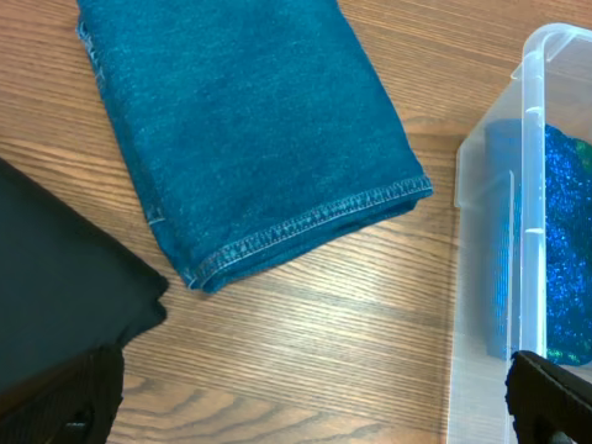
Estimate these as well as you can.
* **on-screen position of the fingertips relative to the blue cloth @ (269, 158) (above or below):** below
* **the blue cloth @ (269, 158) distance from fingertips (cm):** 21
